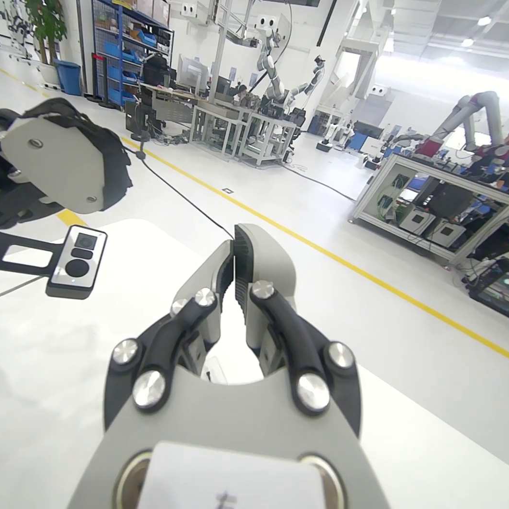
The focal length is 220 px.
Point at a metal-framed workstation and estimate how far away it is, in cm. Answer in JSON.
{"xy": [414, 221], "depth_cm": 255.4}
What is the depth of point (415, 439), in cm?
33.0
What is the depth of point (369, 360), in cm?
124.7
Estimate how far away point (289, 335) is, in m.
0.070
